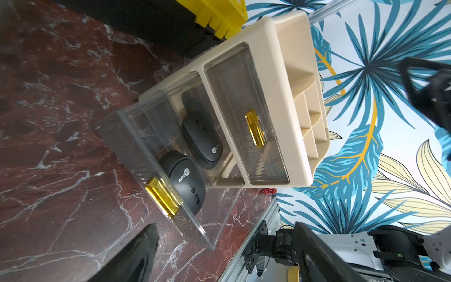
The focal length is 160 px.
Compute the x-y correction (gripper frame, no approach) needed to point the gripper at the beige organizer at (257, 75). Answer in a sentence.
The sideways and vertical offset from the gripper's axis to the beige organizer at (257, 75) is 0.037 metres right and 0.068 metres up.
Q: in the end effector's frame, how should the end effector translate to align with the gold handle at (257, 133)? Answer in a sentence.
Move the gripper 0.042 metres right and 0.003 metres up.
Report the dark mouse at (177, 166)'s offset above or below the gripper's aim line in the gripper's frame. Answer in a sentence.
The gripper's vertical error to the dark mouse at (177, 166), expressed in its own frame, is 0.034 metres down.
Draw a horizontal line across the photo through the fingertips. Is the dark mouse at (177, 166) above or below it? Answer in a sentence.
The dark mouse at (177, 166) appears above the fingertips in the photo.
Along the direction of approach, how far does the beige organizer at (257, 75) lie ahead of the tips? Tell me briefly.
Estimated 0.129 metres.
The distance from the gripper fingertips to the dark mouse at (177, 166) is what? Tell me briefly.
About 0.130 metres from the dark mouse at (177, 166).
